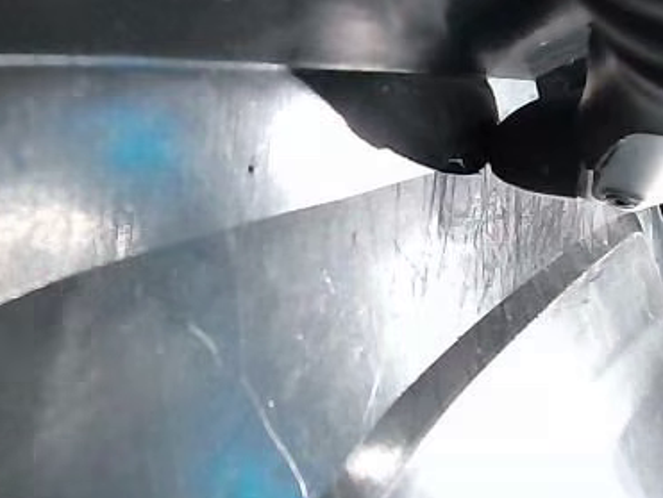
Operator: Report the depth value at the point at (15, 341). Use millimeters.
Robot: 70 millimeters
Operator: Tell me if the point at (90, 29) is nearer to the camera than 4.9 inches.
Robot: yes
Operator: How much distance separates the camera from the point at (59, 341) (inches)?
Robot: 2.9 inches
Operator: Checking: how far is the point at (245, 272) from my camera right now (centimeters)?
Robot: 9.3 centimeters
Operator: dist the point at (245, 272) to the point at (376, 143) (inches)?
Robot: 1.4 inches
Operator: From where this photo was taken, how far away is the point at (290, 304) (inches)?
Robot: 3.9 inches
